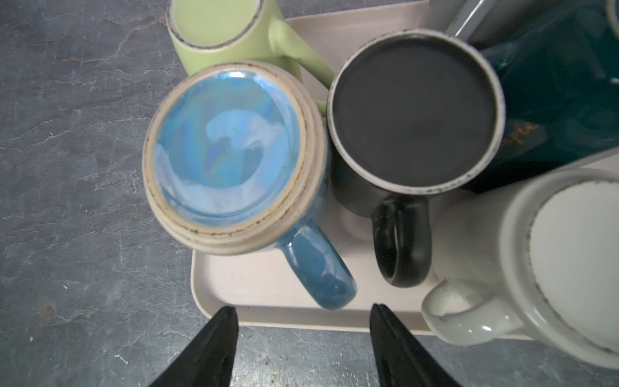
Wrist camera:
Q1. If a line-scan sensor read this frame column by column starting from the right edge, which would it capture first, the glossy blue butterfly-printed ceramic mug near (234, 157) or the dark teal mug near (552, 84)?
A1. The dark teal mug

Q2. If you crop this photo from the bottom edge upward, is the glossy blue butterfly-printed ceramic mug near (234, 157) the last of the two to be cut away, compared with the dark teal mug near (552, 84)?
A2. No

Q3. Measured horizontally, which side edge of the photo is a shorter distance from the matte black mug near (415, 116): right or left?
A3. Right

Q4. Trimming the picture strip by strip from its top, does the dark teal mug near (552, 84) survive longer than the glossy blue butterfly-printed ceramic mug near (234, 157)?
A4. No

Q5. Pushing the matte black mug near (415, 116) in a straight line until it touches the glossy blue butterfly-printed ceramic mug near (234, 157): which way does the matte black mug near (415, 116) travel in the camera's view, right or left?
A5. Left

